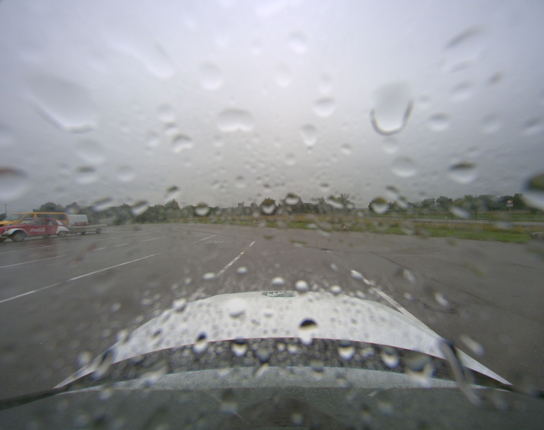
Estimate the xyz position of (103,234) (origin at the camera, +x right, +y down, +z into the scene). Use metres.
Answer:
(-14.75, 1.75, 17.45)

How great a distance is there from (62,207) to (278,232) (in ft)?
158

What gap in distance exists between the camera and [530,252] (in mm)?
6556

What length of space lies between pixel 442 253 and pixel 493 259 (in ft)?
4.17

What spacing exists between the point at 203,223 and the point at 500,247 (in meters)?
33.1

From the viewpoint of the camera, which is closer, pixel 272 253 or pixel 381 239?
pixel 272 253

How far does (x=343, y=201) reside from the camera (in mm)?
65243

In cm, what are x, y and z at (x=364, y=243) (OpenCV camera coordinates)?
(428, 141, 981)

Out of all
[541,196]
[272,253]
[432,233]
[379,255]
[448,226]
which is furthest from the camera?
[541,196]

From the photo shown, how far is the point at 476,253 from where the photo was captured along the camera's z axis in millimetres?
6771

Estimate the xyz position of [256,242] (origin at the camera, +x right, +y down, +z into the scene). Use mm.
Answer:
(-1085, 1586, 11270)

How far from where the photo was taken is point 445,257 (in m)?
6.53

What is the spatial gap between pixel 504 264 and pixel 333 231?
10141 millimetres

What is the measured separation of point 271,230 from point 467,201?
91.7m

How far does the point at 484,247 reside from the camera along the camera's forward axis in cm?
767

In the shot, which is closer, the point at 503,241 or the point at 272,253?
the point at 272,253

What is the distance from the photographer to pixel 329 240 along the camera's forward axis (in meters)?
11.1

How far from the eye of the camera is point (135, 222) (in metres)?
72.8

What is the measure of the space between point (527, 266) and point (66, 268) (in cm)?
1269

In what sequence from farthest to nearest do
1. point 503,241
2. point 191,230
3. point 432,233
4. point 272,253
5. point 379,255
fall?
point 191,230 → point 432,233 → point 503,241 → point 272,253 → point 379,255

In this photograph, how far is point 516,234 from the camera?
9631 mm

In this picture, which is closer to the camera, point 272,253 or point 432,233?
point 272,253

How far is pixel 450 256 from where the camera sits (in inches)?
262
